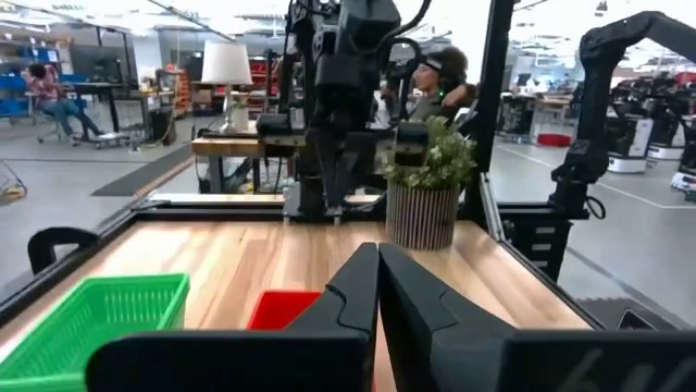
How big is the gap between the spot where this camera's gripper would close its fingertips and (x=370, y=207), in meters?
0.67

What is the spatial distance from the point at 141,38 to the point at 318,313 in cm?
585.0

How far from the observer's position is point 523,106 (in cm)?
506.9

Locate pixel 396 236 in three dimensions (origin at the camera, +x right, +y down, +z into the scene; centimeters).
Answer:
(8.7, 7.1, 66.5)

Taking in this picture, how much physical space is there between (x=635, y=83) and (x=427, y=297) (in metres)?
5.71

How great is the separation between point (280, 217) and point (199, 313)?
1.098 ft

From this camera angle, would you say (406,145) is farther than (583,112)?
No

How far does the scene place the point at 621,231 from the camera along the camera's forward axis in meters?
3.02

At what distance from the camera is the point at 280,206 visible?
810 millimetres

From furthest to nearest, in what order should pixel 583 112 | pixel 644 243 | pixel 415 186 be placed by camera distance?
pixel 644 243 > pixel 583 112 > pixel 415 186

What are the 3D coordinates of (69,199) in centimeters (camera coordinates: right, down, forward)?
(-267.5, 0.8, 331.2)

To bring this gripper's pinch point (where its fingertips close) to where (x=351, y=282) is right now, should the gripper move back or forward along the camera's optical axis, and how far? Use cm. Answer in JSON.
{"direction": "back", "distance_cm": 3.3}

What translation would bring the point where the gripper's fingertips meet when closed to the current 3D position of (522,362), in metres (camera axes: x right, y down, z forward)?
(0.008, -0.002, -0.073)

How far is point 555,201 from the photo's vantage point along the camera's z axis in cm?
82.4

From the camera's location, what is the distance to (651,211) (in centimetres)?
347.8

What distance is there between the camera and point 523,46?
4.69 metres

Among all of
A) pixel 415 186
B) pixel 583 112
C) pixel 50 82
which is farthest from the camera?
pixel 50 82

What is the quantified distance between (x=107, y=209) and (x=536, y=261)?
346.0 cm

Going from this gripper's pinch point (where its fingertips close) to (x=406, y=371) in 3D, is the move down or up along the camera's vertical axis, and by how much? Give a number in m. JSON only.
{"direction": "down", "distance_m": 0.019}

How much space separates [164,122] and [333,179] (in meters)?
5.63

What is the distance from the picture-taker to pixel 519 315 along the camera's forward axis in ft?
1.54

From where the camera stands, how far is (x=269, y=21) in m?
4.55

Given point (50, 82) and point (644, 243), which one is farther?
point (50, 82)

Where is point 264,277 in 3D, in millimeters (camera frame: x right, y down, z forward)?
(-133, 121, 546)

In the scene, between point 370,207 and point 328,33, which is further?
point 370,207

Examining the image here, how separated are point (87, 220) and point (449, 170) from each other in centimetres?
328.4

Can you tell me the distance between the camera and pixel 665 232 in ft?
9.89
